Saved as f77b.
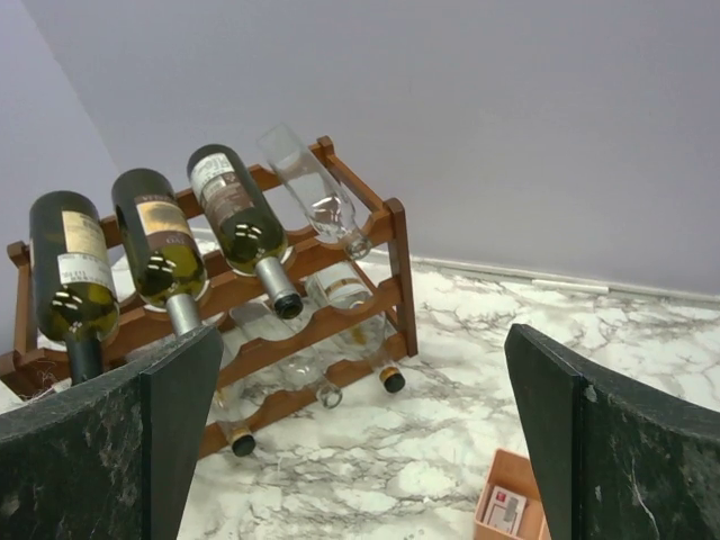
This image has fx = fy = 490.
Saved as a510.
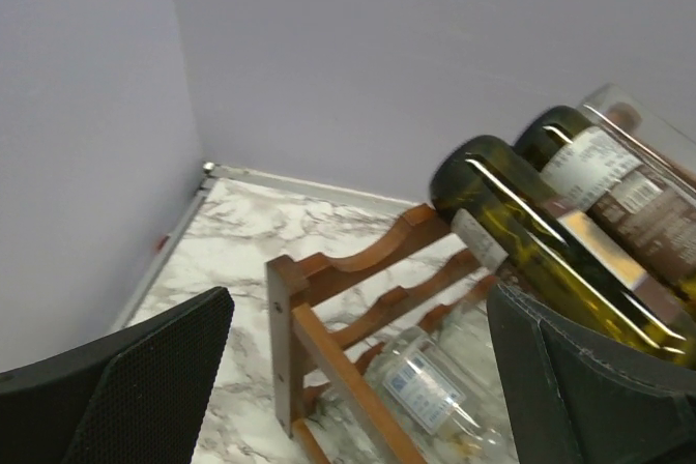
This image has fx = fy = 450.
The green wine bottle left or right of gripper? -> right
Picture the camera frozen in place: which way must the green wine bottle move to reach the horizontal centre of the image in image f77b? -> right
